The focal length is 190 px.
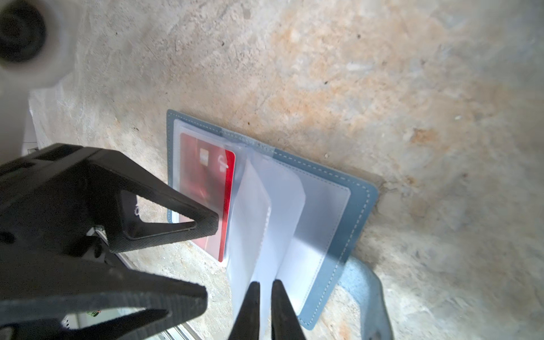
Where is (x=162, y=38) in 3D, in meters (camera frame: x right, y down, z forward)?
(-0.078, -0.107, 0.150)

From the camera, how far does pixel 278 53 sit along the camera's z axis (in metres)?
0.107

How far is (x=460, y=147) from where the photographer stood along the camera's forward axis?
0.078 m

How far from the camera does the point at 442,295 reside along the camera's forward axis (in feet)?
0.303

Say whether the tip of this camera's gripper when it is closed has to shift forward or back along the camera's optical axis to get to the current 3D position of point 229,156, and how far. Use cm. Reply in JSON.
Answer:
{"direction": "forward", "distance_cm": 3.1}

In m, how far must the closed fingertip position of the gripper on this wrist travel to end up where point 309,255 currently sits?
0.039

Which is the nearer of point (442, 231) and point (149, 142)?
point (442, 231)

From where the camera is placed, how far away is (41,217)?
0.084 m

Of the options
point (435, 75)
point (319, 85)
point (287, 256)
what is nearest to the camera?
point (435, 75)

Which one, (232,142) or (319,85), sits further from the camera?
(232,142)

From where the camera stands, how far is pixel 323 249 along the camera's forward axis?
11.2cm

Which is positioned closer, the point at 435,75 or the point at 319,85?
the point at 435,75

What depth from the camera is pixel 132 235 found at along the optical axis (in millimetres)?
129

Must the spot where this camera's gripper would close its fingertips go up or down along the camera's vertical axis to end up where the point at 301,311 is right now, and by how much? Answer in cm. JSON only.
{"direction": "down", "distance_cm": 3.1}

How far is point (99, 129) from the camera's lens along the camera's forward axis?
0.238 meters

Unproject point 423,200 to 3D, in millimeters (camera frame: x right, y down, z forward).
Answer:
(75, 7, 88)

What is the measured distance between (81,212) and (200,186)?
0.069 m

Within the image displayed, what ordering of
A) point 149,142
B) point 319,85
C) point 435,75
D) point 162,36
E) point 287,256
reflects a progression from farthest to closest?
point 149,142 > point 162,36 > point 287,256 > point 319,85 > point 435,75

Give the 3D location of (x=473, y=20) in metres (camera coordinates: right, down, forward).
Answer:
(0.077, -0.055, 0.070)

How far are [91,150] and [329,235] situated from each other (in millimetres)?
146

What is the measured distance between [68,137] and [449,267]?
45.4 centimetres

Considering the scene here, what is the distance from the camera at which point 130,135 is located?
20.4 centimetres

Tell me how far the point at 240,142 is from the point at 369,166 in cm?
7.8

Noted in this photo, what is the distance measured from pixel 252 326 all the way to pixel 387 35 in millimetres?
120

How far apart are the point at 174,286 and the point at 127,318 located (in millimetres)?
28

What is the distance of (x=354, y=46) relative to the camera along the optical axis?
8.9 centimetres

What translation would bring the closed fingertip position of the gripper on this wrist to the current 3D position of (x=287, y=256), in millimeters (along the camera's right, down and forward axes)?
(17, -6, 31)
